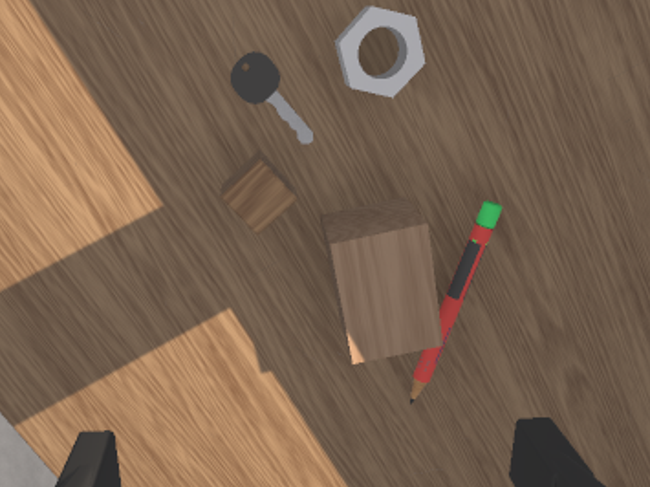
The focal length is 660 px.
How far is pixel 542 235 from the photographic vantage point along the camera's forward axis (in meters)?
0.403

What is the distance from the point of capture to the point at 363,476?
0.446 m

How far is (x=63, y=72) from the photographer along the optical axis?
1.133ft

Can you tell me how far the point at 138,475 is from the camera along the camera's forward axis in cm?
42.7

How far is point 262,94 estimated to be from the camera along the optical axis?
1.173 ft

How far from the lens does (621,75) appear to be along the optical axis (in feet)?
1.244

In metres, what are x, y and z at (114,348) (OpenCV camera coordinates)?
(-0.131, 0.065, 0.397)

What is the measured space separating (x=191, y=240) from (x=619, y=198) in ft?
0.811

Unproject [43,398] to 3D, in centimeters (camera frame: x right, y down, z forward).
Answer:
(-18.1, 9.9, 40.2)

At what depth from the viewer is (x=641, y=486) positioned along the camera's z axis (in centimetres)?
47.1

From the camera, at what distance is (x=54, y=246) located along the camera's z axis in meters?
0.373
